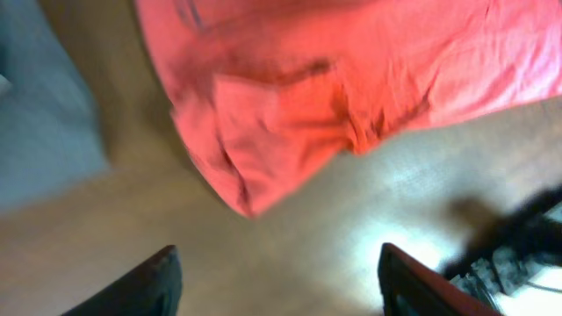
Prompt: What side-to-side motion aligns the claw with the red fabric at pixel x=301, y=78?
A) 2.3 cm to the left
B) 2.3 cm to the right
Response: B

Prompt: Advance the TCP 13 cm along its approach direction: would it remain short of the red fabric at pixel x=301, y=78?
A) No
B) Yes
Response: B

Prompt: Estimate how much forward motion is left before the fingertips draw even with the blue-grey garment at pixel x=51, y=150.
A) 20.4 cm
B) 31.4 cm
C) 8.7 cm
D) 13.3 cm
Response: D

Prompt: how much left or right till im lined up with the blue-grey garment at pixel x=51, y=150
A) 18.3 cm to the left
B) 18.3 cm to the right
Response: A

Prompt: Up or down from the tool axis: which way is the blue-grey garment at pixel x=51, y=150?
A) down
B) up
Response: A

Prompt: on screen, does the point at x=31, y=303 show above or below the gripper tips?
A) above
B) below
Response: B

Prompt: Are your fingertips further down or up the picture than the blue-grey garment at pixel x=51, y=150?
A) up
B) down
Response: B

